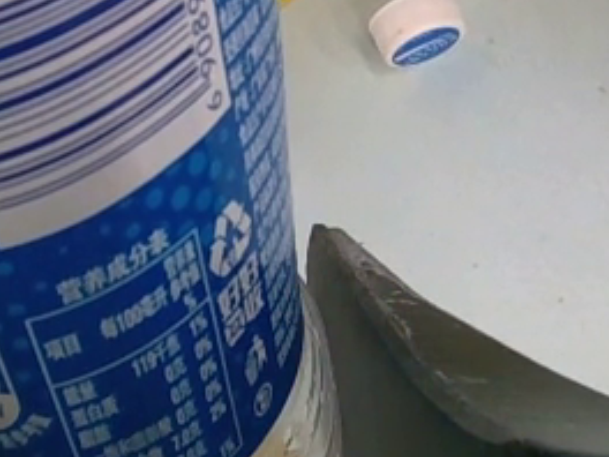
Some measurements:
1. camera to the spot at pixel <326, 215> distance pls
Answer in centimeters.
33.0 cm
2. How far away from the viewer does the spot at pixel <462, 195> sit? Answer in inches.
12.4 in
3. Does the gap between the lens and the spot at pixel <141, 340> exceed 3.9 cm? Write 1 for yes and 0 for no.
1
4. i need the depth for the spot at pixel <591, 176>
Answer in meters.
0.304 m
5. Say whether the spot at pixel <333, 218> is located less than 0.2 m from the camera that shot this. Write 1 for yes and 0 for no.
0
